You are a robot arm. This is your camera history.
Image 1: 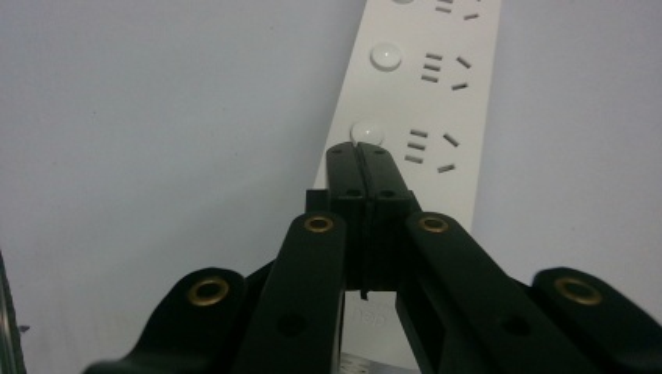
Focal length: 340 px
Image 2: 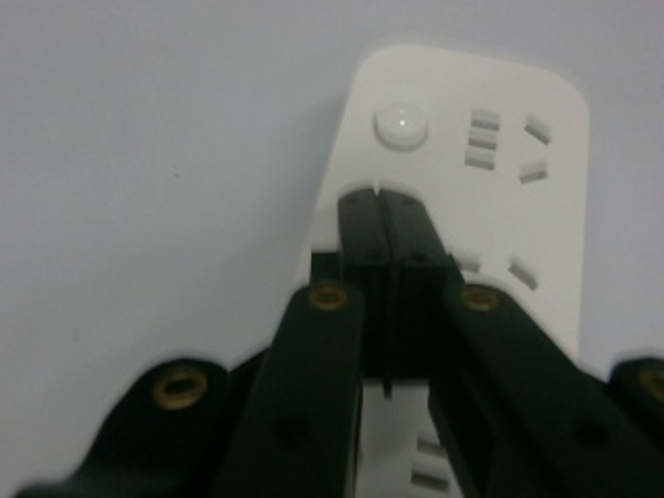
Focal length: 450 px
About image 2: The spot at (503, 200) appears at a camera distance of 11.7 centimeters.
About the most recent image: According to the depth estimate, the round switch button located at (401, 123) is 12.5 centimeters from the camera.
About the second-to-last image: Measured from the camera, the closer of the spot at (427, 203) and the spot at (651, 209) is the spot at (427, 203).
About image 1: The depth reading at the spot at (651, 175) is 17.8 centimeters.
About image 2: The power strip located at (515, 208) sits 11.6 centimeters from the camera.
